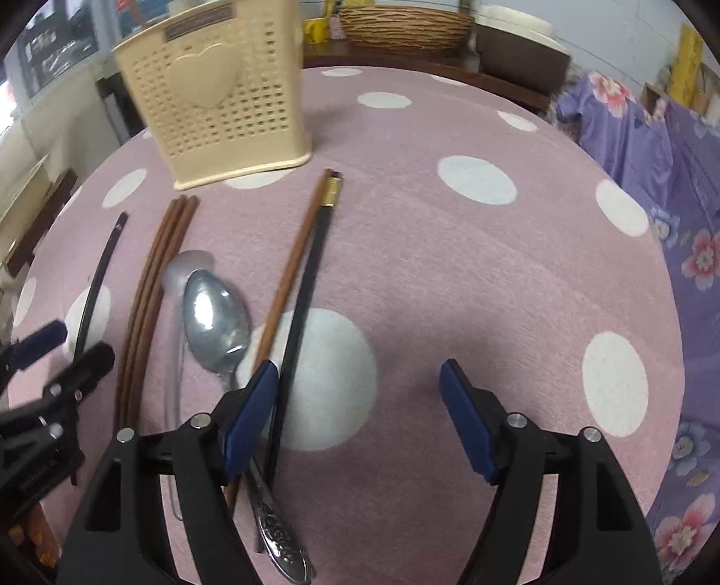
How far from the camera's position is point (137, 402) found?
0.370ft

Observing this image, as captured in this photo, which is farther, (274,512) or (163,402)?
(163,402)

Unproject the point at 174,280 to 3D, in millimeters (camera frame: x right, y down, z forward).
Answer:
(-120, -8, 155)

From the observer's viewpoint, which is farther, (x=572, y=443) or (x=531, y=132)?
(x=531, y=132)

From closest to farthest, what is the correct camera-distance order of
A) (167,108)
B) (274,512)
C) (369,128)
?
(274,512)
(167,108)
(369,128)

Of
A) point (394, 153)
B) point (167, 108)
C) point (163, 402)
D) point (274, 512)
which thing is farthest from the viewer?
point (394, 153)

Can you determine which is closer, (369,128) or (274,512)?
(274,512)

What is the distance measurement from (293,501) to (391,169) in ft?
0.749

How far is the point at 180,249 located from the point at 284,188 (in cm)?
9.1

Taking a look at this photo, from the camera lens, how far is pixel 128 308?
5.77 inches

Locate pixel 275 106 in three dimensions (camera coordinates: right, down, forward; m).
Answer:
(-0.063, -0.138, 0.171)

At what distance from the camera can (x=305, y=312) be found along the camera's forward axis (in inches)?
5.67

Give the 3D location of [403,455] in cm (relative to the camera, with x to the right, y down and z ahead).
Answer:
(1.9, 6.9, 10.6)

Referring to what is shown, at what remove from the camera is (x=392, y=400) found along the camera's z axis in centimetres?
11.9

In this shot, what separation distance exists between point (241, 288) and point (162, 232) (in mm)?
97

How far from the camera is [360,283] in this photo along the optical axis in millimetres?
153

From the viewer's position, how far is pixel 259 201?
0.194 meters

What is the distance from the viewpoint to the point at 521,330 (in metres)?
0.135

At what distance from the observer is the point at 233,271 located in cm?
15.9

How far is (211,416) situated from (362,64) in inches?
29.08

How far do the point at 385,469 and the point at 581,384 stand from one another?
0.376 ft

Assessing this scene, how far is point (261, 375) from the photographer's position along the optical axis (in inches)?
3.97

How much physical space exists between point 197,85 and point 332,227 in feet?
0.494
